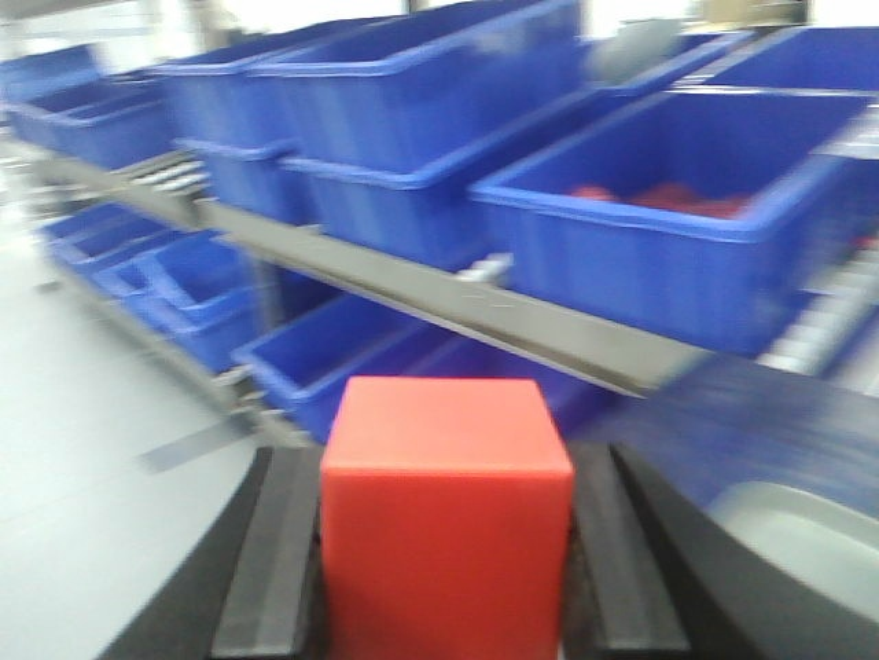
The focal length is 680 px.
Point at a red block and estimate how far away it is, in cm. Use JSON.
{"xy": [447, 528], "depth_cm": 8.7}
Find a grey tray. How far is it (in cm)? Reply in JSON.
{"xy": [811, 543], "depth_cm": 45.1}
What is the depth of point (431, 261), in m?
1.011
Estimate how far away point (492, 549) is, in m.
0.083
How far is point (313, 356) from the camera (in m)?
1.918
